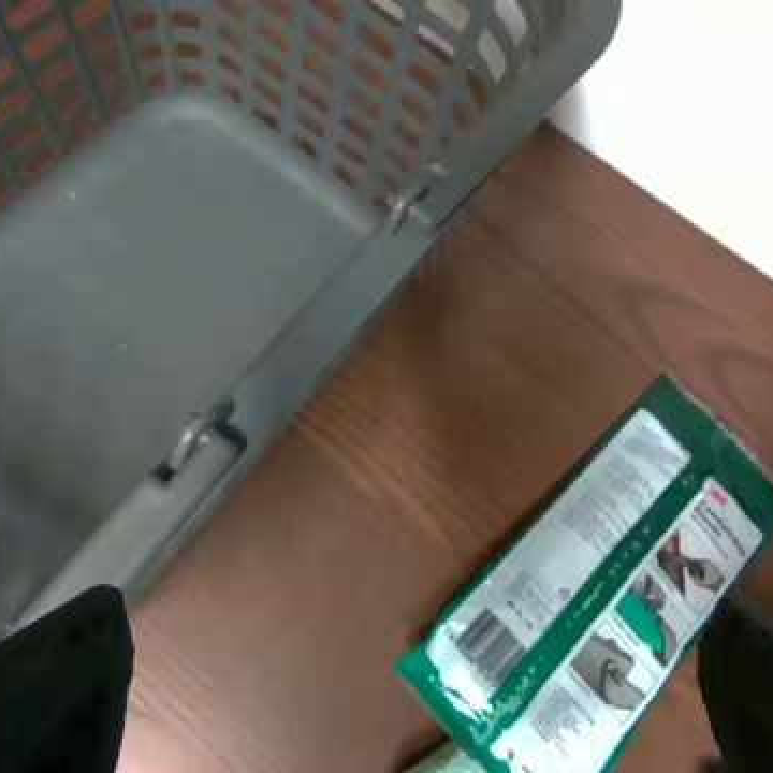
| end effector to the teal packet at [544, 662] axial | 24 cm. |
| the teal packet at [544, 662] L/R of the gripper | Right. |
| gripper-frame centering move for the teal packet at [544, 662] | 7 cm right and 27 cm down. |
